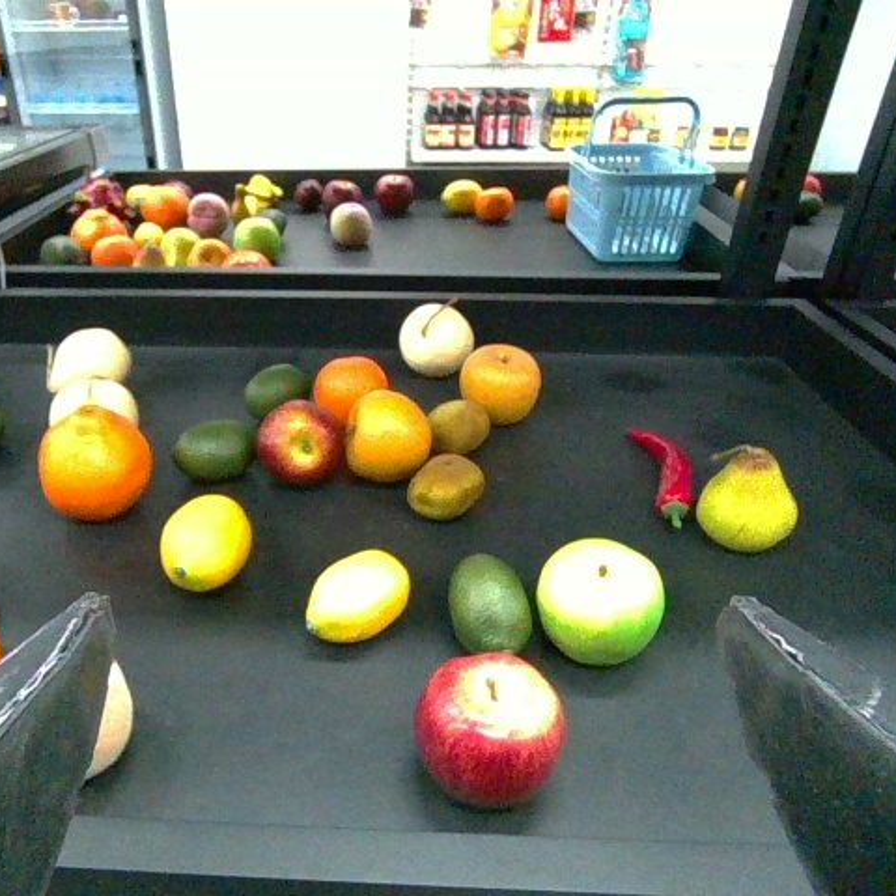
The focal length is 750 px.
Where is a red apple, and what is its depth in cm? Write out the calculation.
Location: (488, 725)
Opposite edges: (490, 652), (490, 807)
Apparent size = 807 - 652 = 155 px
Physical size ≈ 8.5 cm
Depth = focal length * physical size / apparent size = 750 * 8.5 / 155 = 41.1 cm
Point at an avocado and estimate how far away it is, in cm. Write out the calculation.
Location: (488, 603)
Opposite edges: (448, 602), (529, 602)
Apparent size = 529 - 448 = 81 px
Physical size ≈ 5.7 cm
Depth = focal length * physical size / apparent size = 750 * 5.7 / 81 = 52.8 cm
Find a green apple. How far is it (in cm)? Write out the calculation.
Location: (598, 600)
Opposite edges: (540, 572), (658, 632)
Apparent size = sqrt((658 - 540)^2 + (632 - 572)^2) = 132 px
Physical size ≈ 8.8 cm
Depth = focal length * physical size / apparent size = 750 * 8.8 / 132 = 50.0 cm
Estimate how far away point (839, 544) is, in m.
0.651
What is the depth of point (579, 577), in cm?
51.9
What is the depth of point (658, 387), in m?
0.898
